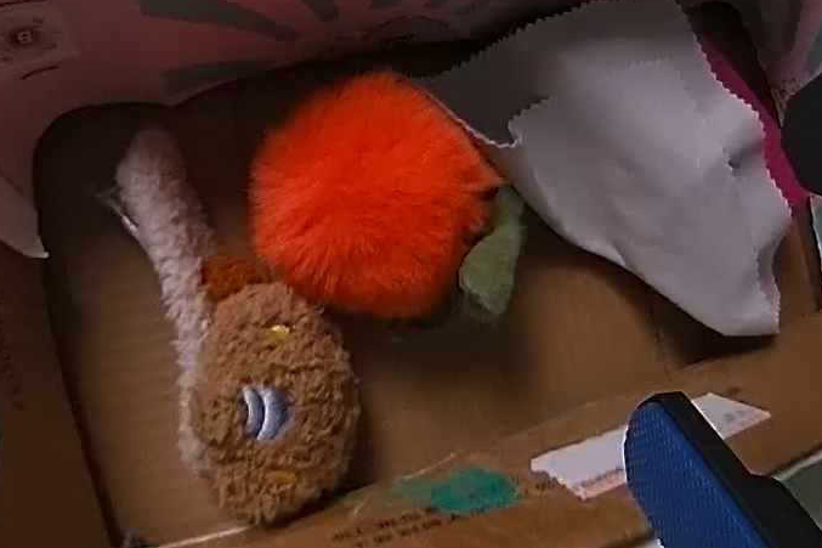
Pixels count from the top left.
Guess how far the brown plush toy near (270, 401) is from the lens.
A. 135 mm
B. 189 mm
B

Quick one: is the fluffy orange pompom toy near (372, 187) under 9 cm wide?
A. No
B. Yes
B

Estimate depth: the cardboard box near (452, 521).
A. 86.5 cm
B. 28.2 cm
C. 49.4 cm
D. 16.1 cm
D

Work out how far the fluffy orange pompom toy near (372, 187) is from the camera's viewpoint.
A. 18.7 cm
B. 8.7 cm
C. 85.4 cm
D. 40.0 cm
A

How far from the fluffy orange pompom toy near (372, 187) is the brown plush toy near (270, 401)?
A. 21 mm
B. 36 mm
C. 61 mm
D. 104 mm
C

